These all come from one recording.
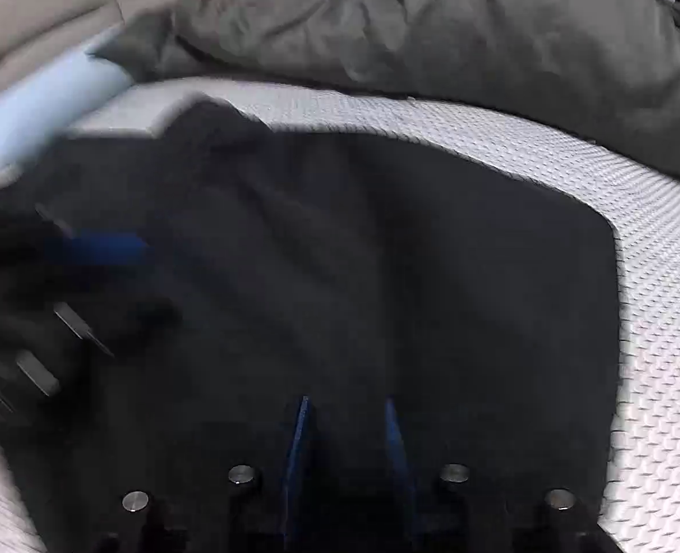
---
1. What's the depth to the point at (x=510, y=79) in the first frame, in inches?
13.2 inches
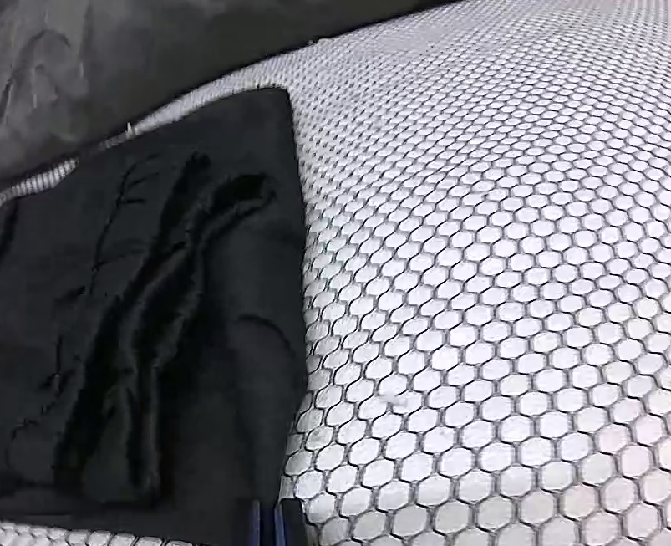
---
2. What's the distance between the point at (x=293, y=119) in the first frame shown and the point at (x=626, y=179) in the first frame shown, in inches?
13.0 inches
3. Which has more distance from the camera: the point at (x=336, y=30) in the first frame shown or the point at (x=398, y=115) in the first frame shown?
the point at (x=336, y=30) in the first frame shown
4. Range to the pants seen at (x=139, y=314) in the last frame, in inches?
6.9 inches
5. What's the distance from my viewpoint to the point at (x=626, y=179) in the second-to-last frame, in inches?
9.8 inches
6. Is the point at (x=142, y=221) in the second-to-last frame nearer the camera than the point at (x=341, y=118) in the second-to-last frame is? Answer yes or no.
yes
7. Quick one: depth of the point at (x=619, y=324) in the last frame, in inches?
5.6 inches
